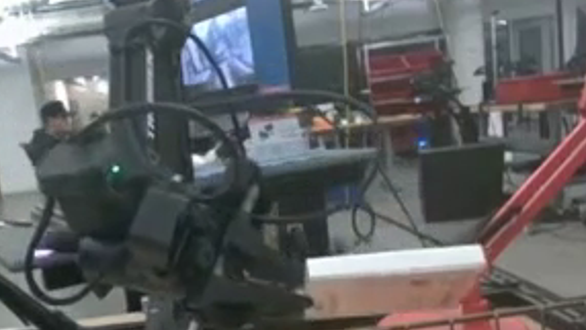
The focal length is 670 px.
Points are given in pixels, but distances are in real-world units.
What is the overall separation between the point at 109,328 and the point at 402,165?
12.864 ft

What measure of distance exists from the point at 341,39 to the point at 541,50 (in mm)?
1287

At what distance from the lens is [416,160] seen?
4.603 meters

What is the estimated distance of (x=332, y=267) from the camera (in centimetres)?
50.2

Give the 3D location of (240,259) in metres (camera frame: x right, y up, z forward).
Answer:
(-0.040, -0.071, 0.499)

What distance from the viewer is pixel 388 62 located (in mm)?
4524

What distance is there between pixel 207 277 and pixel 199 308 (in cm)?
2.3

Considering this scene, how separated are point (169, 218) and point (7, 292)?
13.60 inches

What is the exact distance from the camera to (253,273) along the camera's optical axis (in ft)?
1.631

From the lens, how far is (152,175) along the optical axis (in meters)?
0.497

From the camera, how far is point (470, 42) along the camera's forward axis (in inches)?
181.24

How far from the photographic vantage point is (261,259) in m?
0.498

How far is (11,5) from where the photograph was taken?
13.963 ft

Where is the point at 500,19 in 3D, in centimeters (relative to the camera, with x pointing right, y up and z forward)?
(128.5, 90.2, 462.9)

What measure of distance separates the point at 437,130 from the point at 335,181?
130.41 inches

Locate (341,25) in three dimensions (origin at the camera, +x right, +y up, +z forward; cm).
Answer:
(28.0, 87.0, 446.7)

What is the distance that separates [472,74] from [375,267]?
4.286m

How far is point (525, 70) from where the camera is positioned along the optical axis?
466.2 cm
